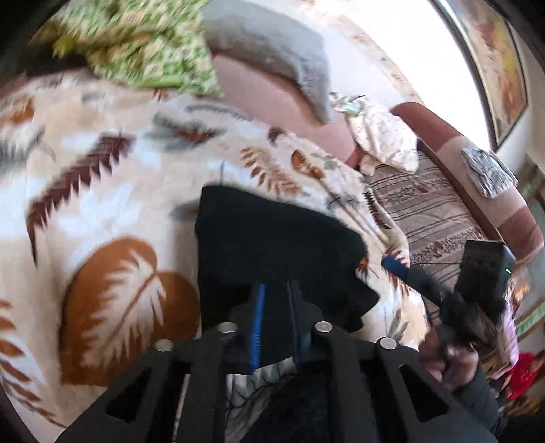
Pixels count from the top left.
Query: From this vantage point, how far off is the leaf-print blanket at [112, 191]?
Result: about 17.4 cm
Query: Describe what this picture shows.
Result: A gripper is held over a dark piece of fabric lying on a patterned cover, with cushions and other cloths around it.
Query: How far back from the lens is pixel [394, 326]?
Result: about 33.0 cm
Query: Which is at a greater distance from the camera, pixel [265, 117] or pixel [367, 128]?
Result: pixel [367, 128]
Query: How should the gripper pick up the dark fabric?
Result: Pinch a loose edge and lift gently.
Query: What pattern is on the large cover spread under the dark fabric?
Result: Brown and grey leaves on a pale background.
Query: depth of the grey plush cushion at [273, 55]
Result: about 44.5 cm
